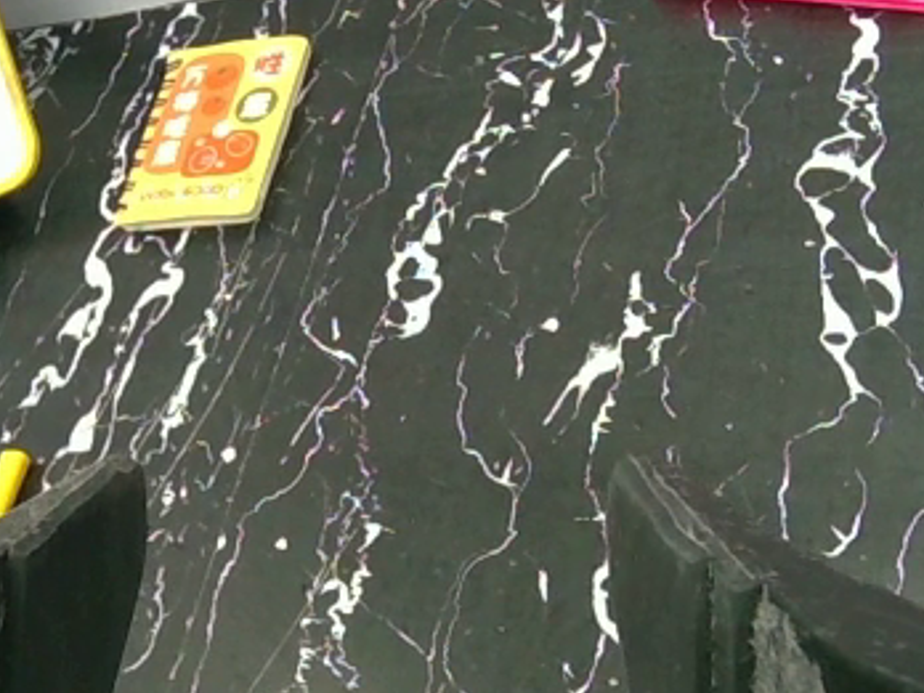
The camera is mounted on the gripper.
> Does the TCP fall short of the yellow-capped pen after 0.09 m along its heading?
Yep
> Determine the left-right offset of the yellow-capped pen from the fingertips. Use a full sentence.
The left/right displacement of the yellow-capped pen relative to the tool tip is 0.167 m left.
